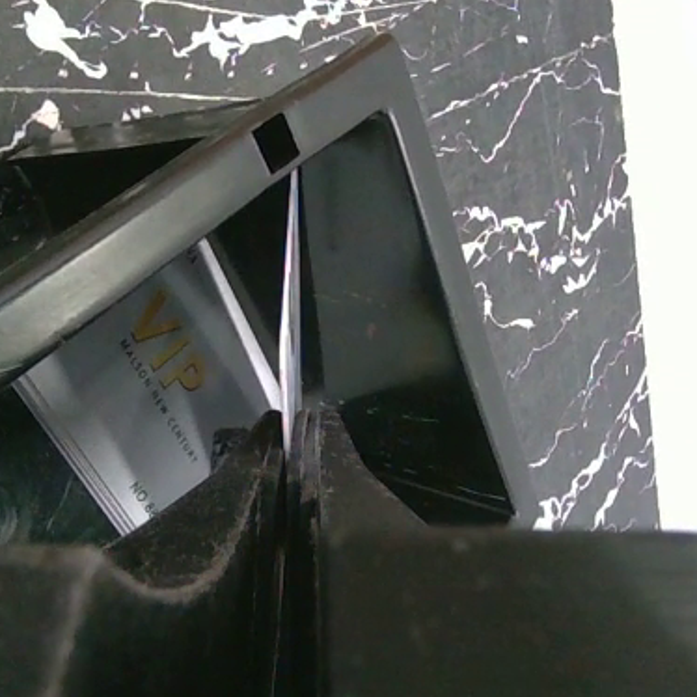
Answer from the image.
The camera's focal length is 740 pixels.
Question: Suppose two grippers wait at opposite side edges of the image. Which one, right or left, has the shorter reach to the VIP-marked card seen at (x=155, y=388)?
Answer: Left.

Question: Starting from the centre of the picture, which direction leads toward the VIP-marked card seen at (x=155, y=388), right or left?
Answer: Left.

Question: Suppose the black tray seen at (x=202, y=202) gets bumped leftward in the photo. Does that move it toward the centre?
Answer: No.

